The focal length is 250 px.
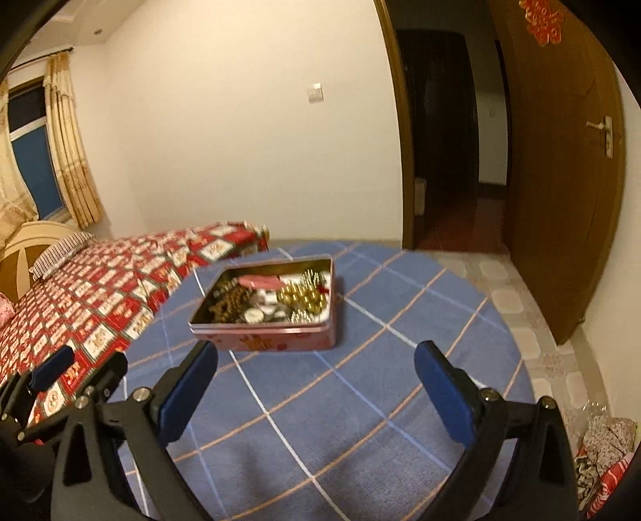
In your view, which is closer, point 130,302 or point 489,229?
point 130,302

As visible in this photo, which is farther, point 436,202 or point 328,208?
point 436,202

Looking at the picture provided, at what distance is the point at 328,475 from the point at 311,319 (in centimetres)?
21.2

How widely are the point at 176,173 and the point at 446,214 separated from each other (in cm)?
237.5

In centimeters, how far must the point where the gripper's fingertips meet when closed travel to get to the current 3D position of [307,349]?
17.6

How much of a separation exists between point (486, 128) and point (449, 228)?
165.9 cm

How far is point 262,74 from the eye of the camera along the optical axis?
1092 mm

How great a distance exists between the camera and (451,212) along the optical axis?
2.029 m

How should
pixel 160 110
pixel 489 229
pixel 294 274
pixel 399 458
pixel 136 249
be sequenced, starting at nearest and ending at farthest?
1. pixel 399 458
2. pixel 294 274
3. pixel 136 249
4. pixel 160 110
5. pixel 489 229

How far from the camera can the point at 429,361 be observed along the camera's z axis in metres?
0.095

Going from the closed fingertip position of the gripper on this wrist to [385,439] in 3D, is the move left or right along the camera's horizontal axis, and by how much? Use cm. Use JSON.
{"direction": "right", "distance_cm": 6.6}

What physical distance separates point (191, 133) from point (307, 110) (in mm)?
883

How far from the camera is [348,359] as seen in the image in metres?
0.276

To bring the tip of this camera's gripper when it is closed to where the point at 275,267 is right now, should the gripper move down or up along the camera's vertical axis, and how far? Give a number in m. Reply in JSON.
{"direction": "up", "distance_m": 0.046}

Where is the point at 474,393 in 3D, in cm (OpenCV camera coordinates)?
(5.9, 4.3, 6.7)

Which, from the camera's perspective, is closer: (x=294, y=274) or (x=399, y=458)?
(x=399, y=458)

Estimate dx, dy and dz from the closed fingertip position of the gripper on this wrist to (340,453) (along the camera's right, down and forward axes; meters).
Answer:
(0.024, 0.130, 0.053)

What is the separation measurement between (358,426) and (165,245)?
2.489 feet

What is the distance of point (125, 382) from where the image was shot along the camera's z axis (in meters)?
0.263

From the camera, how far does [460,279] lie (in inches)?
13.24

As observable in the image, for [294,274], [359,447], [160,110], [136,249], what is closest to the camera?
[359,447]

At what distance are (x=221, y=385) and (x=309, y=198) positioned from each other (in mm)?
1383

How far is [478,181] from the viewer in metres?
2.394

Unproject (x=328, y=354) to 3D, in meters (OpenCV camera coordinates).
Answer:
(0.019, 0.098, 0.289)

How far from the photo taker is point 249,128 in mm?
1318

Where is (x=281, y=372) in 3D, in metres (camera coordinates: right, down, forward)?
(-0.038, 0.119, 0.276)

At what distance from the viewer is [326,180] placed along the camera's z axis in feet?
4.620
